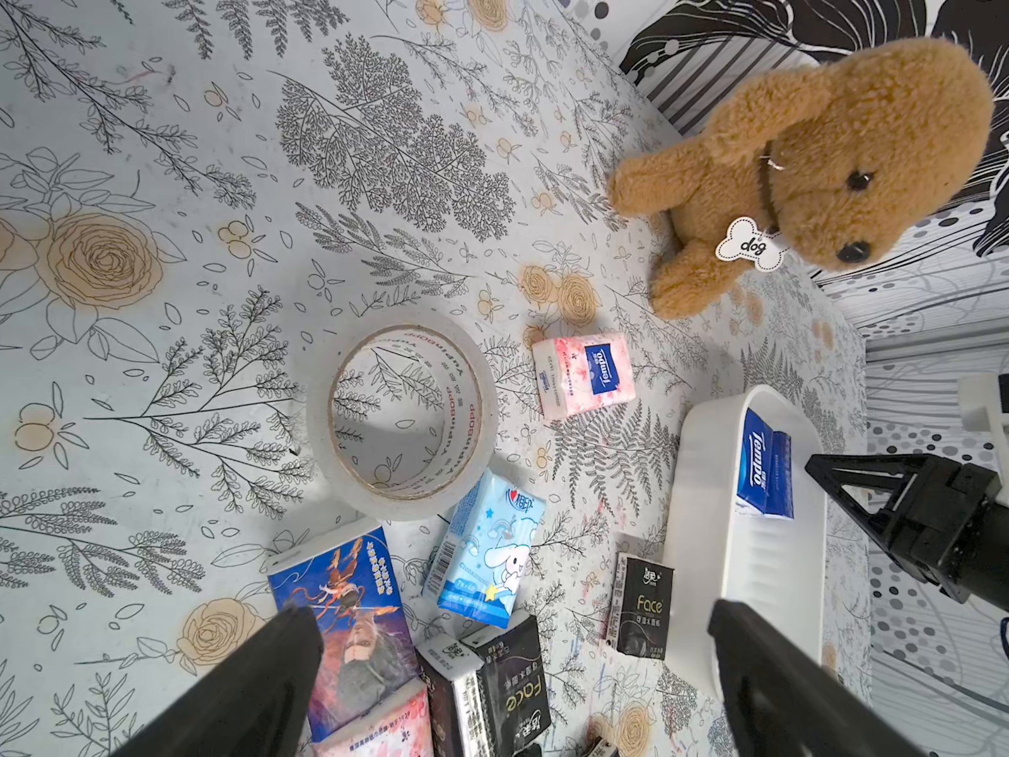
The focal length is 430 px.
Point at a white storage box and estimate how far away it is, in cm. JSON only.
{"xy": [745, 558], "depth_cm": 43.2}
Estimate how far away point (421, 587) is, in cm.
24.7
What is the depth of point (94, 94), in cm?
18.7
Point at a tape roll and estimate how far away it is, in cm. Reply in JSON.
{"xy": [408, 358], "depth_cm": 25.7}
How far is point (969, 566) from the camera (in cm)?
26.3
